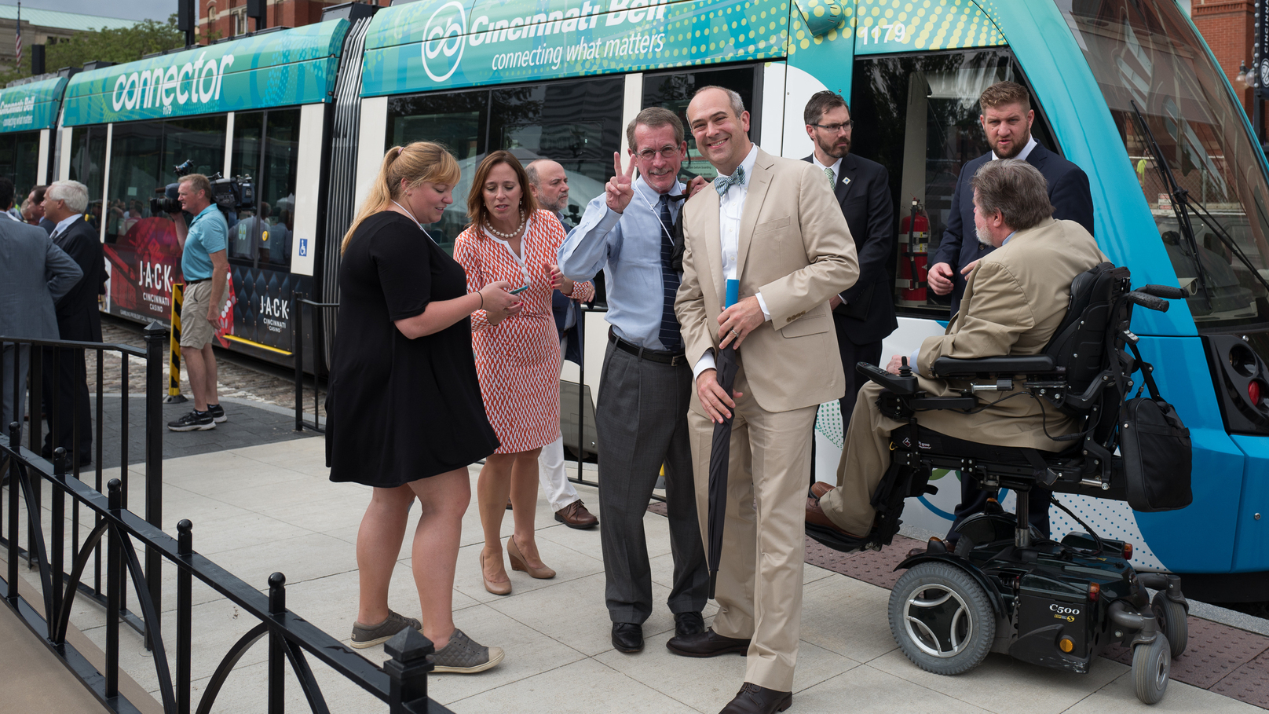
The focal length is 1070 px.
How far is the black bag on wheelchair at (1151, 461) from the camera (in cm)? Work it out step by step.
Endpoints: (1155, 398), (1157, 511)
True size ≈ 34.6 cm
Apparent size = √((1157 - 1155)² + (511 - 398)²) = 113 px
Depth = focal length × true size / apparent size = 1070 × 34.6 / 113 = 327.6 cm
